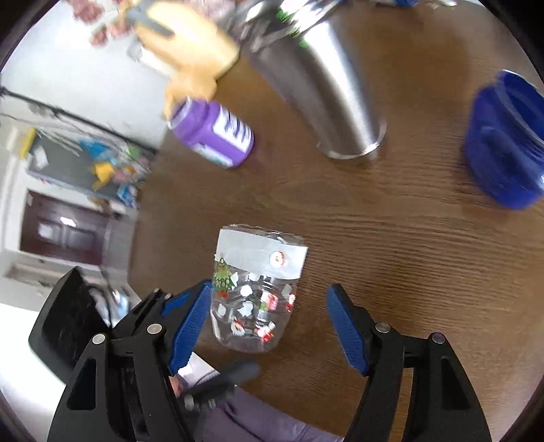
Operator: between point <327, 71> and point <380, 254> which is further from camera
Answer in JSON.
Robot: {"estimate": "point <380, 254>"}
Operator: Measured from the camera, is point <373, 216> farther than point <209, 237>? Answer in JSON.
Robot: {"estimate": false}
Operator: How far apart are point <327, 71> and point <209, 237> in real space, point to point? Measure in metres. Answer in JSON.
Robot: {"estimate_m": 0.193}
